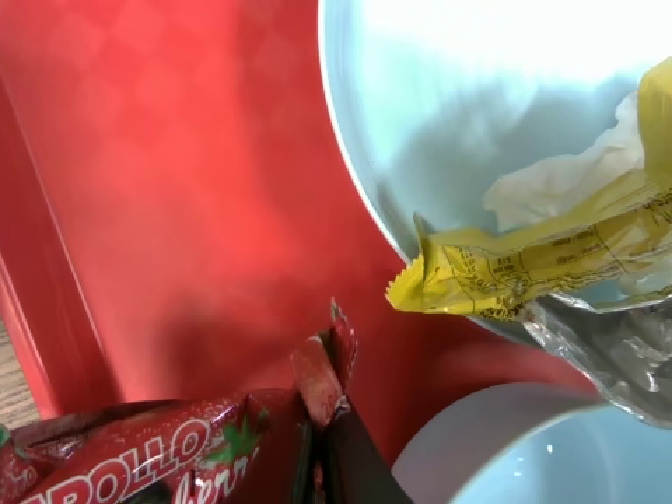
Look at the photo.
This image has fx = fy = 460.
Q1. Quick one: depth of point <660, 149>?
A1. 10.5 cm

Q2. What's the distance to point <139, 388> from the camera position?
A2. 13.0 cm

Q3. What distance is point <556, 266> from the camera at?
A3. 10.6 cm

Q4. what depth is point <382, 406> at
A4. 14.8 cm

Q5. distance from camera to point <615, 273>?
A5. 10.8 cm

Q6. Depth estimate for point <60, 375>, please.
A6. 11.9 cm

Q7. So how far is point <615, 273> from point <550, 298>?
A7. 1.8 cm

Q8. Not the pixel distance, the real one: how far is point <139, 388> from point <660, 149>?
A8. 14.8 cm

